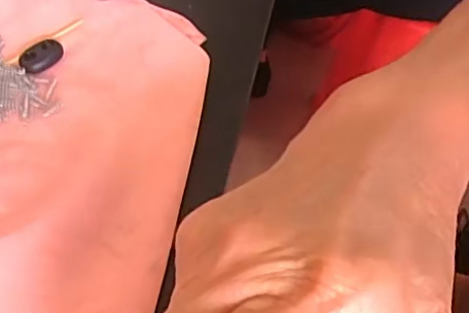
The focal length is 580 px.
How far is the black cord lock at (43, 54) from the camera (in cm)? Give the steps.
Endpoints: (20, 69), (61, 43)
Physical size ~ 2.3 cm
Size in pixels = sqrt((61 - 20)**2 + (69 - 43)**2) = 49 px
Distance = focal length * physical size / size in pixels = 580 * 2.3 / 49 = 27.2 cm
